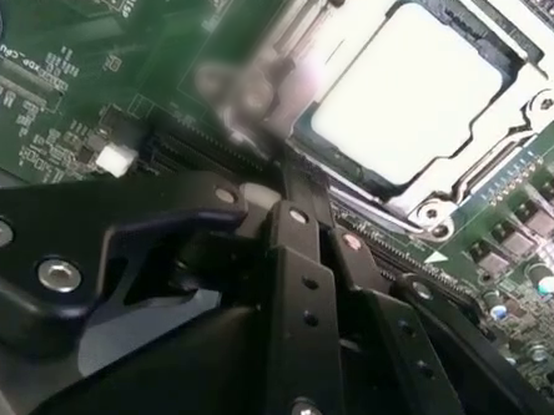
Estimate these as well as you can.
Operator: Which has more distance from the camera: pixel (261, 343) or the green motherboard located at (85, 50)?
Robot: The green motherboard located at (85, 50)
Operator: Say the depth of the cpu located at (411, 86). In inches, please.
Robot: 5.5in
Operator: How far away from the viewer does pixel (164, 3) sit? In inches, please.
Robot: 5.2in
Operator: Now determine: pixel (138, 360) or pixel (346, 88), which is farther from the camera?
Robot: Pixel (346, 88)
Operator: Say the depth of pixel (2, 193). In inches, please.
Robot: 3.1in
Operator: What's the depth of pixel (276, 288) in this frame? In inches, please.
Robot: 3.5in
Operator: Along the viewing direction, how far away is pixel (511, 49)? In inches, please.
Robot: 5.4in
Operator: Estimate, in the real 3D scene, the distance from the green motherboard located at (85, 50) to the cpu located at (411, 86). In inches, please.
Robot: 3.6in
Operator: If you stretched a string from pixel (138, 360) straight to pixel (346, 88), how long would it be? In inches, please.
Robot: 3.8in
